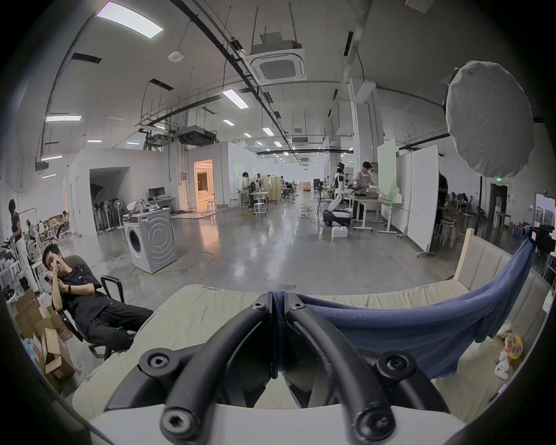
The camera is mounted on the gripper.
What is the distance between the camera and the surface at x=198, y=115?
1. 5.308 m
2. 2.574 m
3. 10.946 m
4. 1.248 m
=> 1.
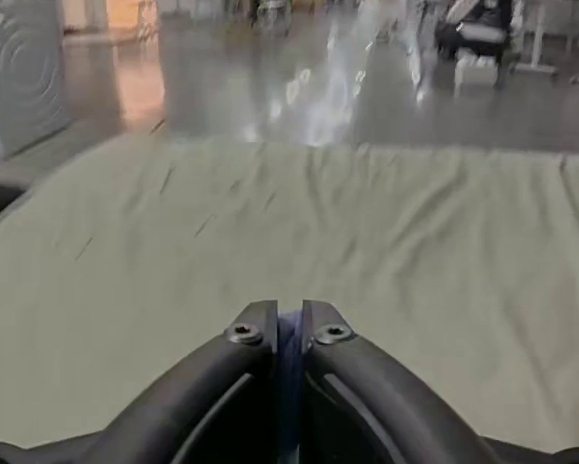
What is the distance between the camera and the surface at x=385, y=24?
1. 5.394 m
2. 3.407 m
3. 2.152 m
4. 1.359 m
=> 1.
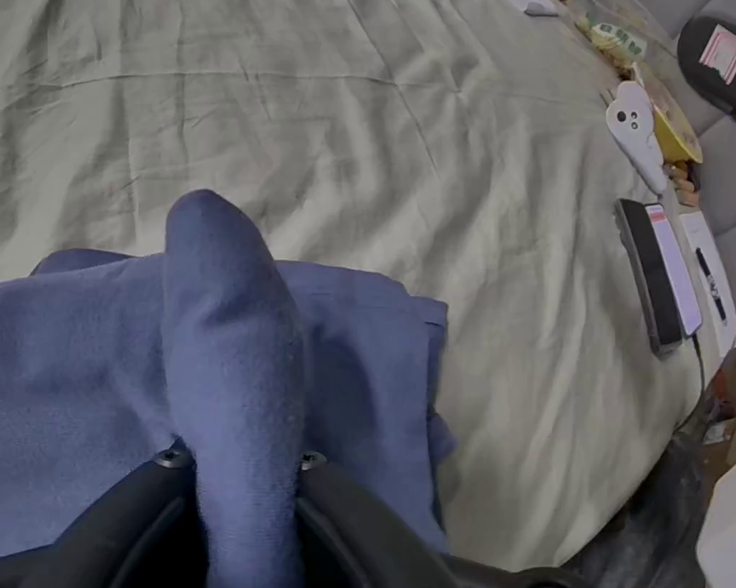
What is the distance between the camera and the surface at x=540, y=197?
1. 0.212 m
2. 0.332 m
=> 2.
